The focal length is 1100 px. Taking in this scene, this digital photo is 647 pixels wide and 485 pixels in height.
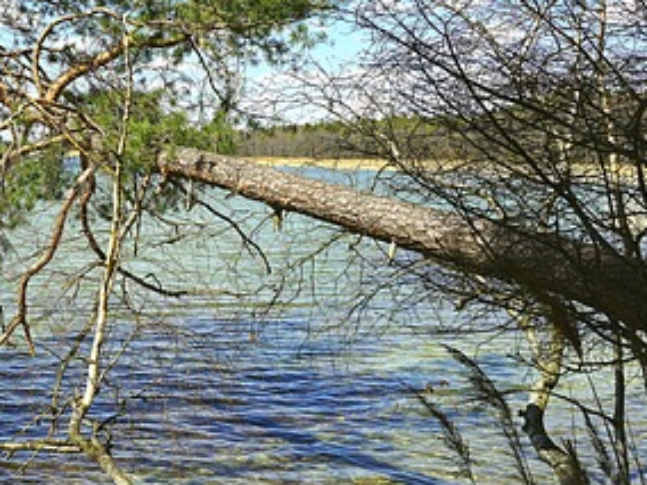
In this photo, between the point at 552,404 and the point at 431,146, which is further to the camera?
the point at 552,404

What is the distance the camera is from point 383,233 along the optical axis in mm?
6067

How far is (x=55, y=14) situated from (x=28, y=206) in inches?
65.3

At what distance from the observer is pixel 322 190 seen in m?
6.60

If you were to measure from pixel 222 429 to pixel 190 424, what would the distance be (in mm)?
346

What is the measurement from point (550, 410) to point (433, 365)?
2.95m

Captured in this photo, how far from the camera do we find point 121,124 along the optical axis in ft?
22.2

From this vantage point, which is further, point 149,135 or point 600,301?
point 149,135

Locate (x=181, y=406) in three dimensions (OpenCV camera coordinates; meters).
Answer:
(-1.45, 1.66, 11.18)

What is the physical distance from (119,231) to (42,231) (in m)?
1.75

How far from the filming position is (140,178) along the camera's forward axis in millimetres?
6892

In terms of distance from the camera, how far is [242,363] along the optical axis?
13.6 metres

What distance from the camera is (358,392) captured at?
40.7 ft

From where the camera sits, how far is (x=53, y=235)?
23.6 feet

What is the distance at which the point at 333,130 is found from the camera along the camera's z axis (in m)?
5.87

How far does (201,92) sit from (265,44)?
0.57 metres

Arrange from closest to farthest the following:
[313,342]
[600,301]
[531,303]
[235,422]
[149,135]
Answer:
[600,301]
[531,303]
[149,135]
[235,422]
[313,342]

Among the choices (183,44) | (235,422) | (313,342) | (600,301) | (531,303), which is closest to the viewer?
(600,301)

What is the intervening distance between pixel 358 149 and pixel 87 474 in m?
4.23

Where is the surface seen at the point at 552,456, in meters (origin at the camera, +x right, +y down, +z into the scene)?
(1.43, 1.34, 7.20)

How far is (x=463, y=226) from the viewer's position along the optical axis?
5.27 metres

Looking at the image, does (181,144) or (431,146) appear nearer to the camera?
(431,146)

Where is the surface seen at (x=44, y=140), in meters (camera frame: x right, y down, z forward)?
(-1.78, -0.65, 6.90)
